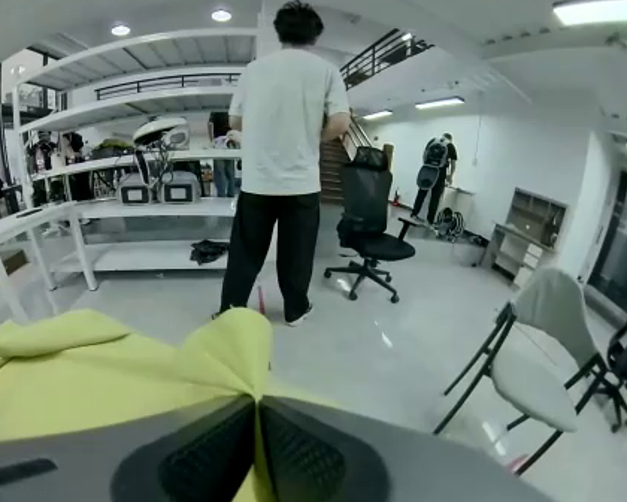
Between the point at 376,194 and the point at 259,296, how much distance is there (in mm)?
1309

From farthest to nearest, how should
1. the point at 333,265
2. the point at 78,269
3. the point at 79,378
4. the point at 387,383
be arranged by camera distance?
the point at 333,265
the point at 78,269
the point at 387,383
the point at 79,378

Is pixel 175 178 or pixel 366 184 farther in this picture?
pixel 366 184

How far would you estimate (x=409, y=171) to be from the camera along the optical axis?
5165mm

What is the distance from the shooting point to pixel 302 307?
4.366 ft

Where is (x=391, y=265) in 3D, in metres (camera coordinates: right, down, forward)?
(0.905, 0.148, 2.631)

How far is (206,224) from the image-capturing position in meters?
2.156

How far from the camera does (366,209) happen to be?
201.0cm

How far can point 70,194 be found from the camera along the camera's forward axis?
1.440 meters

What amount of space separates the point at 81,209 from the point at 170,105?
1.114 meters

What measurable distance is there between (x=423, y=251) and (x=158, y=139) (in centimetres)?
304.8

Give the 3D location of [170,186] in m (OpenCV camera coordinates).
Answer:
(-1.051, -0.537, 1.496)

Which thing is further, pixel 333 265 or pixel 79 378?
pixel 333 265

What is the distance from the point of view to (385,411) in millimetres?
894

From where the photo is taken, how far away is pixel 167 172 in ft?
4.405

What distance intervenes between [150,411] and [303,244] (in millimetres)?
1018

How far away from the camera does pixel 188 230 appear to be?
2074mm

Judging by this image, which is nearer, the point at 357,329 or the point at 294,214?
the point at 294,214

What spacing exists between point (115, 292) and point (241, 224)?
1279 mm

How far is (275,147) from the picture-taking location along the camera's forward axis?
1004mm

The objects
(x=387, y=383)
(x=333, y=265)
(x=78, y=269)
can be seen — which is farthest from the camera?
(x=333, y=265)

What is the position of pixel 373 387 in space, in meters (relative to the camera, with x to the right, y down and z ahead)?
(0.333, 0.667, 1.020)

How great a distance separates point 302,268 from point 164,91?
4.667 ft
